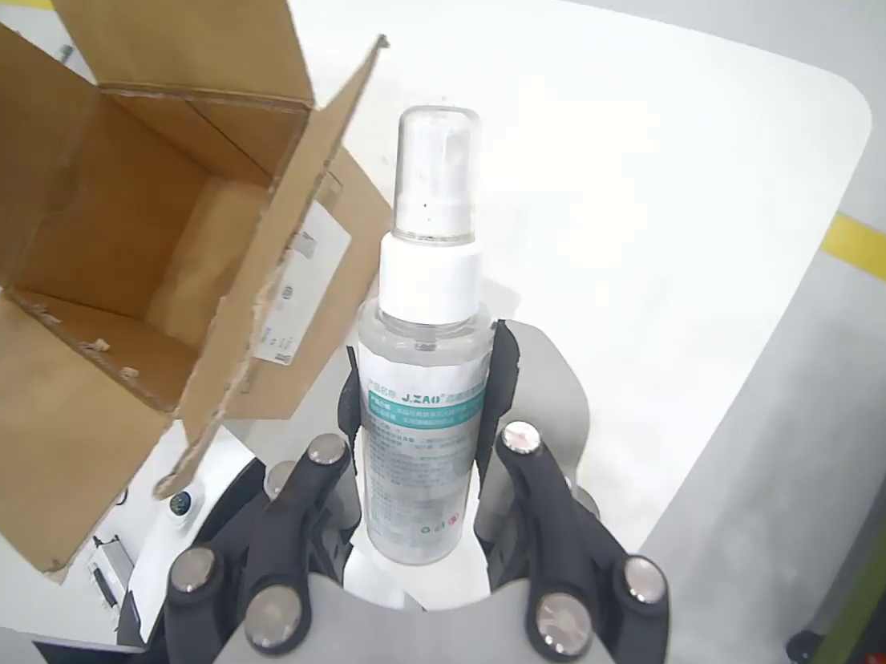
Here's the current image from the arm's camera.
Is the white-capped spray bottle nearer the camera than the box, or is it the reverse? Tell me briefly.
The white-capped spray bottle is in front.

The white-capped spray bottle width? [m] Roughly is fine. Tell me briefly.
My estimate is 0.03 m.

